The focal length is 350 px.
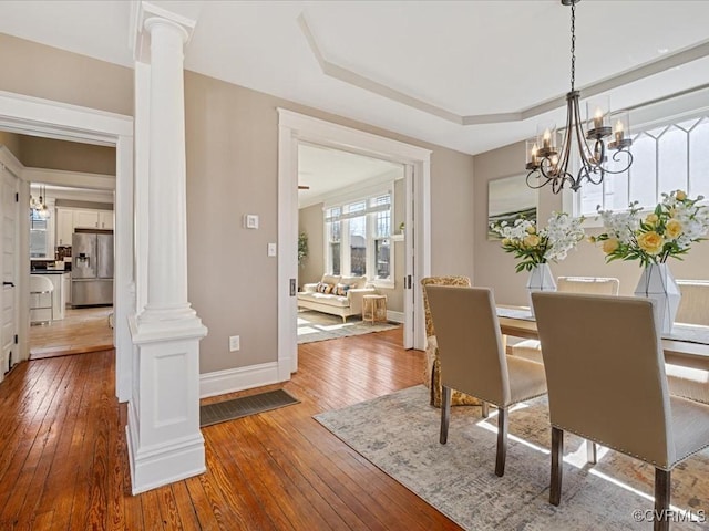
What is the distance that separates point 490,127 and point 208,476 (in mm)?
4082

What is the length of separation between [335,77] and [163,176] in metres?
1.70

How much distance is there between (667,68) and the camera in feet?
9.05

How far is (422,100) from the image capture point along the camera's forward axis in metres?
3.53

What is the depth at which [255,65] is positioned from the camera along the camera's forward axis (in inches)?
106

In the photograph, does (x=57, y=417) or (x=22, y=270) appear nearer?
(x=57, y=417)

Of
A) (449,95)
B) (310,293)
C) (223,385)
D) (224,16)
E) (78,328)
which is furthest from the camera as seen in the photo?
(310,293)

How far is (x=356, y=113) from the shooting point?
11.6 feet

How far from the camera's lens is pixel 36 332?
5.27 metres

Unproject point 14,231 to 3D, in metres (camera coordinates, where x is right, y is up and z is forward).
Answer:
(-3.40, 0.34, 3.54)

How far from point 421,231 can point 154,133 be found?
3085mm

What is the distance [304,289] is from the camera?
8.27 metres

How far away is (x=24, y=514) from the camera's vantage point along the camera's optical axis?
1.51m

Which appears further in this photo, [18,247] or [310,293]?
[310,293]

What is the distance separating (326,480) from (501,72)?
330cm

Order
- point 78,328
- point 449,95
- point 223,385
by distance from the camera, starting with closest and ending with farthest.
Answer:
point 223,385 < point 449,95 < point 78,328

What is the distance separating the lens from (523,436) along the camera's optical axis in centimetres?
221

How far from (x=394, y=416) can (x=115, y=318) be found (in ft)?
7.79

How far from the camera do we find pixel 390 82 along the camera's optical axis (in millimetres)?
3189

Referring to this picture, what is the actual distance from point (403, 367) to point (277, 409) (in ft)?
4.94

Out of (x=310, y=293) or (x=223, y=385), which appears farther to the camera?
(x=310, y=293)

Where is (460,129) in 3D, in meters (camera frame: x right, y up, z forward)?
(1.20, 1.54, 4.02)

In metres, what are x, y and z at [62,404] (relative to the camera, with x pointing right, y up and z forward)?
(-2.21, -1.05, 2.69)
